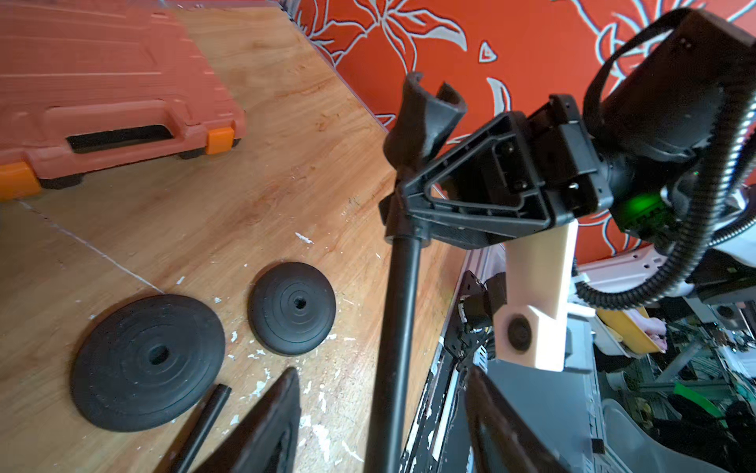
Which has less clearance from the photo's top edge, the black rod at (399, 327) or the clip at (425, 114)? The clip.
Which of the black rod at (399, 327) or the clip at (425, 114) leaves more empty space between itself and the top of the image? The black rod.
